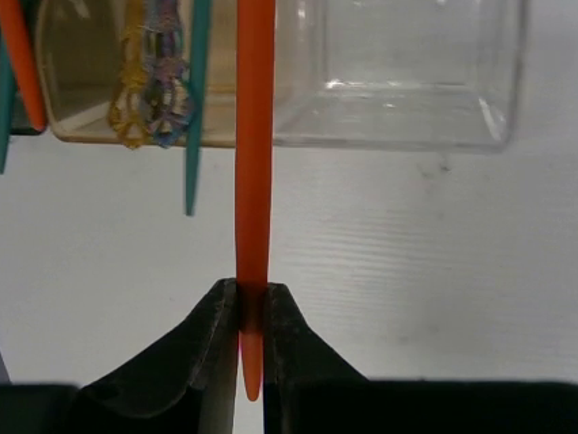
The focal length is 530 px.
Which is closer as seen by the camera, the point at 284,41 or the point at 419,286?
the point at 284,41

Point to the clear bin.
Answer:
(414, 122)

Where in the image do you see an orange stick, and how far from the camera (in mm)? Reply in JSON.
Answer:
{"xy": [255, 102], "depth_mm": 116}

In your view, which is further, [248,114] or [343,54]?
[343,54]

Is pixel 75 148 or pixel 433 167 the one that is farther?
pixel 75 148

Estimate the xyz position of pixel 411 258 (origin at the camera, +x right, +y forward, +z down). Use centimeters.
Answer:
(5.7, 25.0, 1.9)

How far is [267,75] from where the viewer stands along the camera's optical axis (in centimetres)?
11.4

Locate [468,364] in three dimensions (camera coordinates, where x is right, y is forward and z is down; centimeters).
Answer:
(8.9, 26.3, 7.3)

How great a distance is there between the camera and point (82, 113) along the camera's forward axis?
0.677 ft

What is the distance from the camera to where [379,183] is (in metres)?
0.241

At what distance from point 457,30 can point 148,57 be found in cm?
11.8

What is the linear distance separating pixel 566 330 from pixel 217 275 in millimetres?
171

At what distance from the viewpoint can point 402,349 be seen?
27.0 centimetres

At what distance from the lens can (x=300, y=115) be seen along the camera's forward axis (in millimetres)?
239

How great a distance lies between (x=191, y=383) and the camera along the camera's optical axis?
80 mm

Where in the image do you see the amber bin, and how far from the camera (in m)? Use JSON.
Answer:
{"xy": [88, 122], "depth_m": 0.207}

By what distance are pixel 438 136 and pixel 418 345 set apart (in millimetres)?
106

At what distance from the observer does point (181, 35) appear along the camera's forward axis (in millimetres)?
181

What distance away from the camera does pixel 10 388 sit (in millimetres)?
34

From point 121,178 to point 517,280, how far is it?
0.200 m
